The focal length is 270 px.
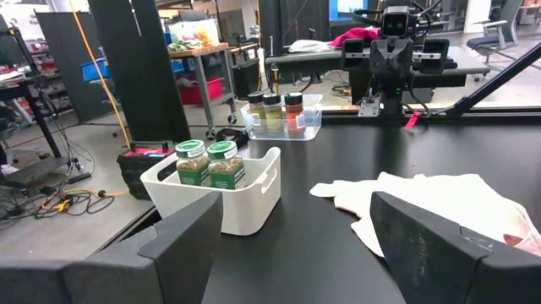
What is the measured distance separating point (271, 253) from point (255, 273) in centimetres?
3.5

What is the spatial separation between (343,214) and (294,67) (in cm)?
85.0

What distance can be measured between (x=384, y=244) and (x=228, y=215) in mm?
296

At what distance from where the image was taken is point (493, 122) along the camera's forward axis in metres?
0.628

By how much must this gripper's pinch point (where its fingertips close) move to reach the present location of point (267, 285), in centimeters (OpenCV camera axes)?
(-1.6, 12.9, 19.9)

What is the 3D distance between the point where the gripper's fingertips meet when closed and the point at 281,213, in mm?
324

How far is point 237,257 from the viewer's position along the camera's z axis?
0.352 metres

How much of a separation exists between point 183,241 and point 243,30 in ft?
17.873

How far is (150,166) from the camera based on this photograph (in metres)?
1.981

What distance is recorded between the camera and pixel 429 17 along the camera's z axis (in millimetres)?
542

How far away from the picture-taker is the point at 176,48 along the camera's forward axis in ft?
9.394

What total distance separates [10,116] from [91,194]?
1.562 meters

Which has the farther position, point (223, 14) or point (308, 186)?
point (223, 14)

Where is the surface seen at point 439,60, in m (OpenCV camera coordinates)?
(0.307, -0.173, 0.498)

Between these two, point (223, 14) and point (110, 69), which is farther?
point (223, 14)

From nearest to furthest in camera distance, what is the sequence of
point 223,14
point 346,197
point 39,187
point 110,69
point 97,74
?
1. point 346,197
2. point 39,187
3. point 110,69
4. point 97,74
5. point 223,14

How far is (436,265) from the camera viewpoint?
6.8cm

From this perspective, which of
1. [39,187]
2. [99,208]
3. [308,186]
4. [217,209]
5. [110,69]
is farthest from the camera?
[110,69]

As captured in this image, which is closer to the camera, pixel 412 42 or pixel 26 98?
pixel 412 42

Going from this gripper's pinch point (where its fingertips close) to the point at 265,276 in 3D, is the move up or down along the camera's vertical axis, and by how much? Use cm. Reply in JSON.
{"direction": "down", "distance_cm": 12.4}

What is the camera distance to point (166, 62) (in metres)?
2.606

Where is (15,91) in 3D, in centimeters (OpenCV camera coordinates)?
(-248.6, -60.8, 261.9)

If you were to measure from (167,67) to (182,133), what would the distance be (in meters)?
0.701

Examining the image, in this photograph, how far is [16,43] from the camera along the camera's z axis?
2.382 meters

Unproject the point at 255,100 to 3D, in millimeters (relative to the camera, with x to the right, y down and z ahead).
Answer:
(-44, -136, 693)

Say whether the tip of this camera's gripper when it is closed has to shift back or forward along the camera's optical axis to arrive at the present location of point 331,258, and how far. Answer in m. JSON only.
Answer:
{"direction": "forward", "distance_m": 0.221}

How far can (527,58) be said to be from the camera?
564 millimetres
